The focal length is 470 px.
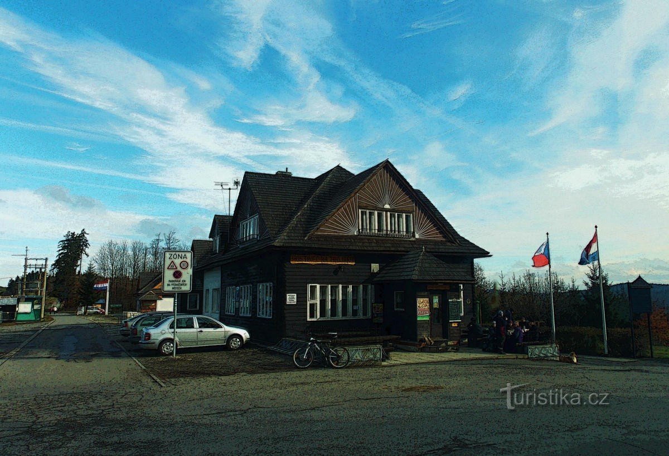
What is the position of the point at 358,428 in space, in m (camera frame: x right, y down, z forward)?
(0.38, 3.24, 7.49)

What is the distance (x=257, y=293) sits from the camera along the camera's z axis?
74.5ft

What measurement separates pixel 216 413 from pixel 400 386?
183 inches

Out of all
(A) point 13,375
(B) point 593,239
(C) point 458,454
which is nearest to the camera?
(C) point 458,454

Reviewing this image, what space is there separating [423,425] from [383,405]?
5.38 ft

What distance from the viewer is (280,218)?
22.7m

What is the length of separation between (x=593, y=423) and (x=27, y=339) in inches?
1150

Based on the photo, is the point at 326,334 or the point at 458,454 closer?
the point at 458,454

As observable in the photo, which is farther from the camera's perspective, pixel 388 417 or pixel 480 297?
pixel 480 297

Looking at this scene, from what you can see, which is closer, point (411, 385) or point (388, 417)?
point (388, 417)

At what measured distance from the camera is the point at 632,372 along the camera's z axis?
14195 mm

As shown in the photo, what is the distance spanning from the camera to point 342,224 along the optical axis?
21.7 m

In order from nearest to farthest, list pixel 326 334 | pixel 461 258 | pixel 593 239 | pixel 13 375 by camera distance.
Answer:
pixel 13 375 < pixel 326 334 < pixel 593 239 < pixel 461 258

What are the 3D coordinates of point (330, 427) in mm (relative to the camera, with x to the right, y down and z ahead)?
(-68, 3251, 7574)

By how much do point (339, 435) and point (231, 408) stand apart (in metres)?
2.86

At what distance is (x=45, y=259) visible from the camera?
6275 centimetres

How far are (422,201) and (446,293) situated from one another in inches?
228

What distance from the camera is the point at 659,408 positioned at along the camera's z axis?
9.02 metres

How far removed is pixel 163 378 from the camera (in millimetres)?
12602

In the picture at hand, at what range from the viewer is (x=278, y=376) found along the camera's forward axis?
12.9 metres

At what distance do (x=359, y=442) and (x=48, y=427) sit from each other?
5239 mm

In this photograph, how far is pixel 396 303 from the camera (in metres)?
20.8

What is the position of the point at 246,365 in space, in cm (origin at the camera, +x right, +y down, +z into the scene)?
(-285, 444, 1498)
